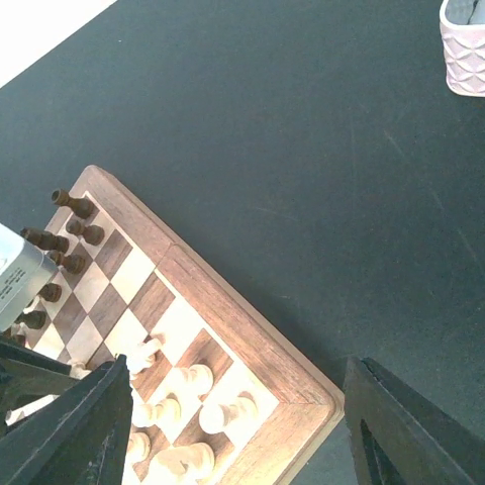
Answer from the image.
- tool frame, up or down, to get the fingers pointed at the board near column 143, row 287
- down
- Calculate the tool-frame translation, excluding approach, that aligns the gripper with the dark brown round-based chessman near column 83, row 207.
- 12.4 centimetres left and 4.3 centimetres down
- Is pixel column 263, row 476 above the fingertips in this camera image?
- no
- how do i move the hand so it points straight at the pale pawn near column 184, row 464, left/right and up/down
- 2.4 centimetres left and 10.7 centimetres down
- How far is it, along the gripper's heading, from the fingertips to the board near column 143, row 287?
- 15.7 centimetres
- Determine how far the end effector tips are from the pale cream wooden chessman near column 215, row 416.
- 9.5 centimetres
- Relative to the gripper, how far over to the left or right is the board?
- 6.2 centimetres left
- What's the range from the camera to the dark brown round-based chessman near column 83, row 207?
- 32.3 centimetres
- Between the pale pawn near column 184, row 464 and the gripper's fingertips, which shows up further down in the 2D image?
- the pale pawn near column 184, row 464
